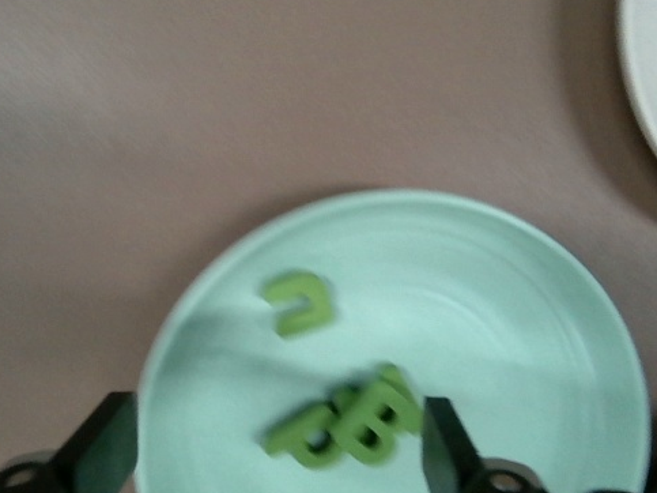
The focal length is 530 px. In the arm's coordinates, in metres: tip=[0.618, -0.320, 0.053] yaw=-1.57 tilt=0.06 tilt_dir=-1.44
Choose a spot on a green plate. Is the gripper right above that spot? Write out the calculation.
Green plate: pixel (449, 290)
Spot straight below the gripper: (280, 366)
Gap right in the picture ~ 0.070 m
Gap up in the picture ~ 0.030 m
Picture right, in the arm's axes = (cos(yaw), sin(yaw)) = (cos(-1.57), sin(-1.57)) = (0.001, -1.000)
Picture up, in the arm's axes = (-sin(yaw), cos(yaw)) = (1.000, 0.001)
Move = gap right * picture right + gap up * picture up = 0.070 * (0.001, -1.000) + 0.030 * (1.000, 0.001) = (0.030, -0.070) m
Target = tip + move = (0.618, -0.320) + (0.030, -0.070) = (0.648, -0.390) m
Distance to move = sqrt(0.030**2 + (-0.070)**2) = 0.076 m
Lined up (within 0.02 m)? 0.076 >= 0.02, so no
